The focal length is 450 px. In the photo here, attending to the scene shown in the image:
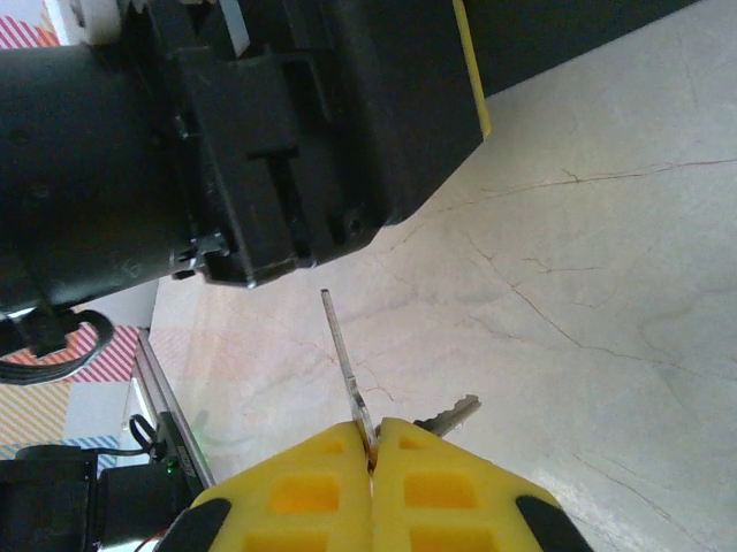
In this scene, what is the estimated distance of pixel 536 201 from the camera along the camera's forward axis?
0.497 ft

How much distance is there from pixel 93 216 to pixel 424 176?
6.7 centimetres

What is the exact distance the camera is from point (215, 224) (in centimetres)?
8.9

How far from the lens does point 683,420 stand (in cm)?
11.1

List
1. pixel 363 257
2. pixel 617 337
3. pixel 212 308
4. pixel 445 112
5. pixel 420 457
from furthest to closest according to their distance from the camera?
pixel 212 308 > pixel 363 257 > pixel 617 337 > pixel 445 112 > pixel 420 457

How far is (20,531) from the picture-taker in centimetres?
30.1

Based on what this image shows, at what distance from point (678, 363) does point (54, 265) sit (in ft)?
0.467

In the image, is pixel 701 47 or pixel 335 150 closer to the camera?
pixel 335 150

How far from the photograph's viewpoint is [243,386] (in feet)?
1.079

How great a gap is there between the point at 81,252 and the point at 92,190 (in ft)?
0.040

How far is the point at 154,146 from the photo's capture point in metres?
0.089

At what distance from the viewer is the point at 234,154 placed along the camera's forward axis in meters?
0.078

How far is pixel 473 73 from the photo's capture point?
4.27 inches

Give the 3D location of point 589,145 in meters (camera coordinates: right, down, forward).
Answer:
(0.070, -0.041, 0.138)

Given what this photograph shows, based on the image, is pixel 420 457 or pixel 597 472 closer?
pixel 420 457

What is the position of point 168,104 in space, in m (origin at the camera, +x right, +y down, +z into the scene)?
(-0.038, -0.034, 0.087)
